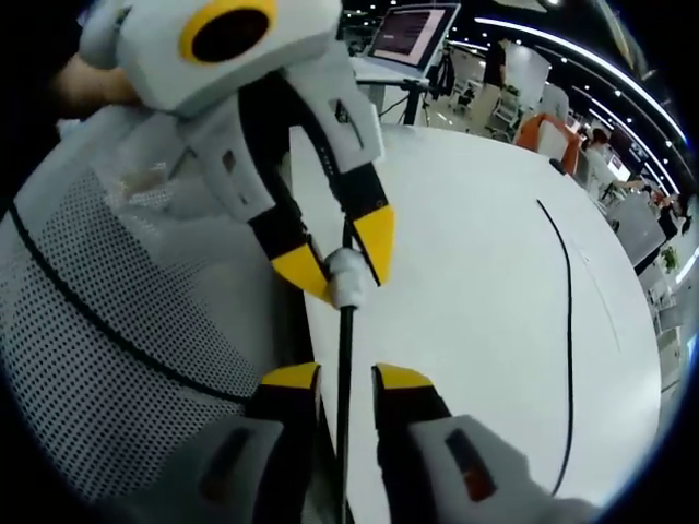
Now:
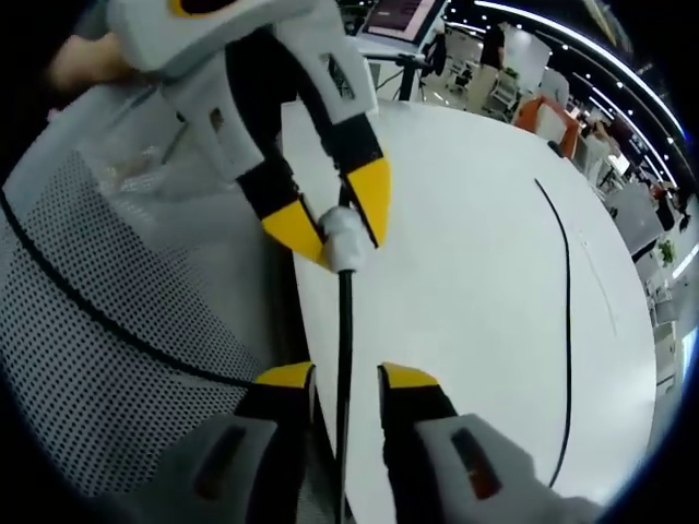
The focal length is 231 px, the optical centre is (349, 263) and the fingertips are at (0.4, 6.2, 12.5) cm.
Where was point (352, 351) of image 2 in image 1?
[350, 371]
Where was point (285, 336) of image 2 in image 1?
[288, 353]
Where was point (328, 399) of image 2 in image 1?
[330, 409]
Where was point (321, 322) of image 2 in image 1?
[324, 342]
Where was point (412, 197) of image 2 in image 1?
[416, 222]
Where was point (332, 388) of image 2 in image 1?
[333, 400]
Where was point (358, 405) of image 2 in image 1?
[356, 416]
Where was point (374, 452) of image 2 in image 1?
[370, 455]
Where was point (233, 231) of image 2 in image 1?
[239, 252]
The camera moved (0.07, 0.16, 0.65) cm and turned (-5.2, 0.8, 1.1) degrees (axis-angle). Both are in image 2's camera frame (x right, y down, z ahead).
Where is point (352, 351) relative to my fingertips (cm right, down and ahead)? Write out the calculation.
Same point in image 1: (350, 371)
Lens distortion: small
With the camera's turn undone = (350, 371) rotated by (5.2, -0.8, -1.1) degrees = (349, 346)
Parallax in y = 346 − 351 = -5 px, too small to triangulate
Depth by eye ≈ 10.5 cm
Right of the camera ≈ 0.1 cm
Down from the camera ≈ 4.2 cm
Offset = (right, down, depth) − fingertips = (0.1, 4.2, 10.5) − (0.4, 6.2, 12.5) = (-0.3, -2.0, -2.0) cm
Is that point where the fingertips would close? no
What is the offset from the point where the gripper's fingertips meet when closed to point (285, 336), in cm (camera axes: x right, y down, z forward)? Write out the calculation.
Same point in image 1: (288, 353)
Lens distortion: small
With the camera's turn undone = (288, 353) rotated by (5.2, -0.8, -1.1) degrees = (288, 331)
Parallax in y = 331 − 336 = -5 px, too small to triangulate
Depth by eye ≈ 19.7 cm
Right of the camera ≈ -5.8 cm
Down from the camera ≈ 6.6 cm
Offset = (right, down, depth) − fingertips = (-5.8, 6.6, 19.7) − (0.4, 6.2, 12.5) = (-6.2, 0.4, 7.2) cm
Is that point where the fingertips would close? no
